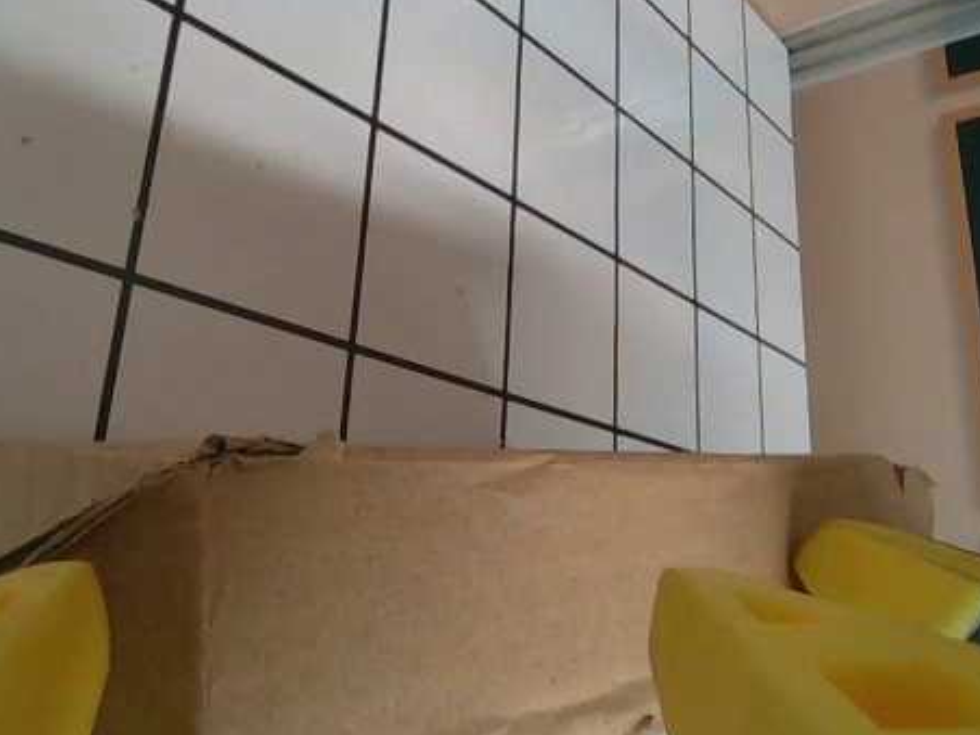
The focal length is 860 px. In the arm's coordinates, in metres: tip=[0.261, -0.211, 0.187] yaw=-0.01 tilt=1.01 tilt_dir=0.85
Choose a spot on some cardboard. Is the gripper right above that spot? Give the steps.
Cardboard: at (352, 627)
Spot straight below the gripper: (253, 593)
Offset right in the image: about 0.016 m
Offset up in the image: about -0.006 m
Image right, in the arm's axes = (cos(yaw), sin(yaw)) = (cos(-0.01), sin(-0.01)) = (1.000, -0.010)
Image up, in the arm's axes = (-sin(yaw), cos(yaw)) = (0.010, 1.000)
Move = offset right * image right + offset up * image up = 0.016 * (1.000, -0.010) + (-0.006) * (0.010, 1.000) = (0.016, -0.006) m
New position = tip + move = (0.261, -0.211) + (0.016, -0.006) = (0.277, -0.217) m
Length of the move = sqrt(0.016^2 + (-0.006)^2) = 0.017 m
Lined up (within 0.02 m)? 0.017 < 0.02, so yes
